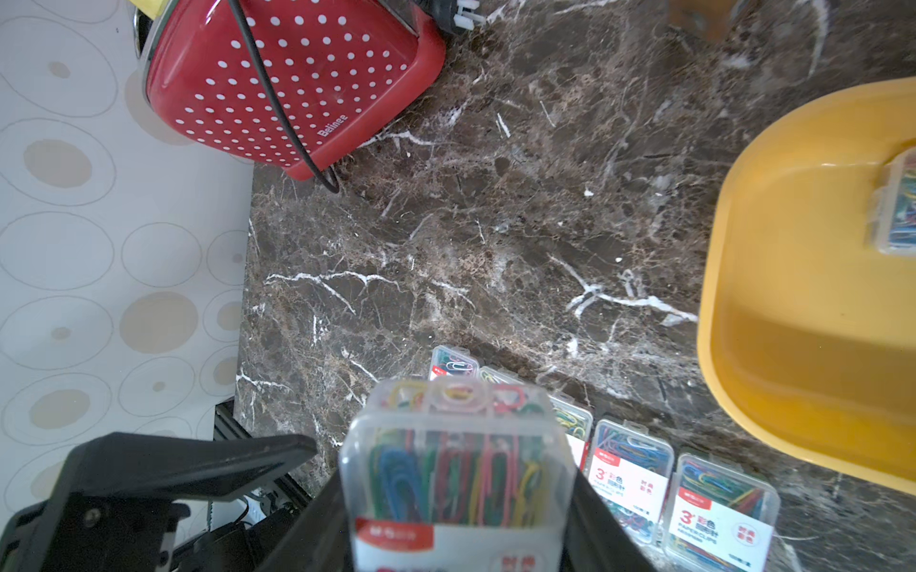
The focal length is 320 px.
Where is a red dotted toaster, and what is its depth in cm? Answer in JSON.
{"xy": [348, 62], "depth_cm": 29.0}
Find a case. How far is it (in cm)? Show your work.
Position in the image: (456, 463)
Edges: (340, 474), (574, 474)
Apparent size = 574 - 340 = 234 px
True size: about 5.0 cm
Depth = focal length * true size / apparent size = 320 * 5.0 / 234 = 6.8 cm
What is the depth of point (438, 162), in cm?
34.8
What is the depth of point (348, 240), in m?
0.430
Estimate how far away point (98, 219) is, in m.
0.469
